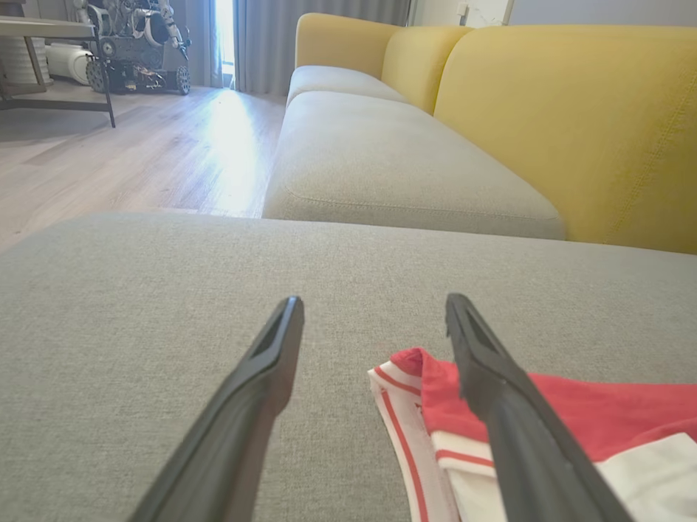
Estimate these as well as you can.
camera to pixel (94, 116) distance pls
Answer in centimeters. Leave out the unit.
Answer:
211.2
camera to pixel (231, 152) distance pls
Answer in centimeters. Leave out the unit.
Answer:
184.6
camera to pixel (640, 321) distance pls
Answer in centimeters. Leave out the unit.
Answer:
29.8
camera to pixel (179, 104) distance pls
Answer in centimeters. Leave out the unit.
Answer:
263.2
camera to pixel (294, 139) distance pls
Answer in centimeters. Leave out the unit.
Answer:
83.3
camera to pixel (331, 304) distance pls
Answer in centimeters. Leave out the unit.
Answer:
28.3
